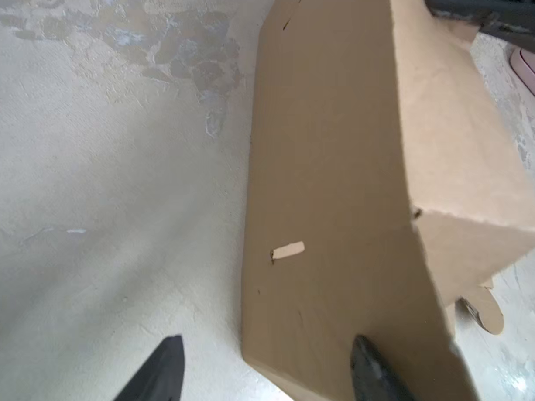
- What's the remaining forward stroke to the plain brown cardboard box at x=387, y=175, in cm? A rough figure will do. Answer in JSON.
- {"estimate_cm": 2}
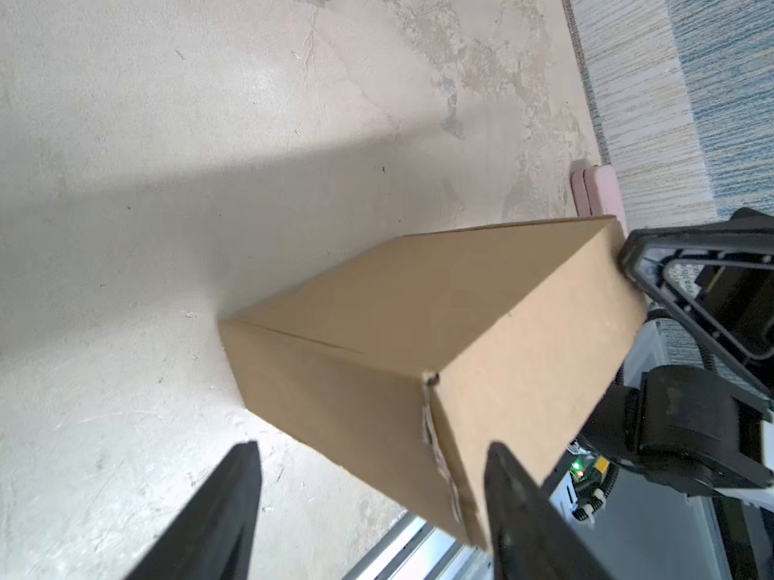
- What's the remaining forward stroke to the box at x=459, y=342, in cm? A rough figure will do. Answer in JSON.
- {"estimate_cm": 3}
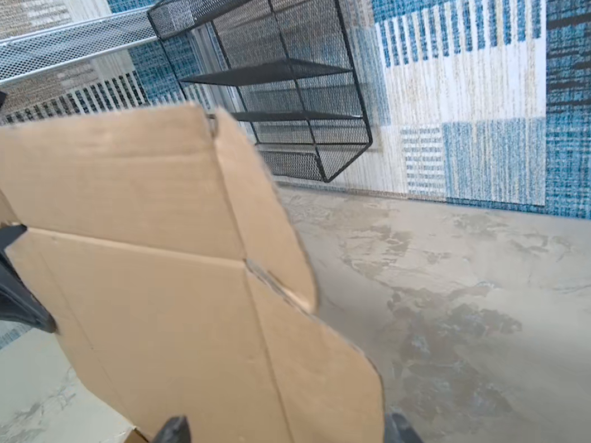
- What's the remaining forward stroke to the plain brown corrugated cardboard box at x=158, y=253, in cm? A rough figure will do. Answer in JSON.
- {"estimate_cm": 6}
